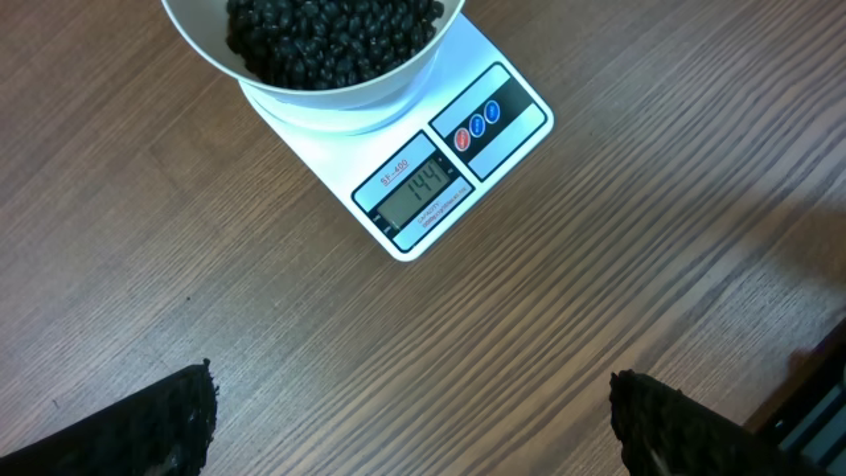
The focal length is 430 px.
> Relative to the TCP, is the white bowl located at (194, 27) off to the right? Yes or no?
no
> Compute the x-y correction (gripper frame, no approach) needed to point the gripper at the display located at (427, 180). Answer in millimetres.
To line the gripper up with the display located at (427, 180) in its own frame, it should move 2 millimetres right and 21 millimetres down.
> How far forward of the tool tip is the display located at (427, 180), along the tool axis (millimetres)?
About 212 millimetres.
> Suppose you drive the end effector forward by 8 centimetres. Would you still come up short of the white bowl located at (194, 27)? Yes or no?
yes
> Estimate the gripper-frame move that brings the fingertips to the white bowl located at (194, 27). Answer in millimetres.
The gripper should go 123 millimetres left, 74 millimetres up and 184 millimetres forward.
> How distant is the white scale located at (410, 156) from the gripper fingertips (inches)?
It's 8.5 inches.
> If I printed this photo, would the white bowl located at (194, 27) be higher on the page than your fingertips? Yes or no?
Yes.
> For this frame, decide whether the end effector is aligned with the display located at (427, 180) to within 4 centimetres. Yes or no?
yes
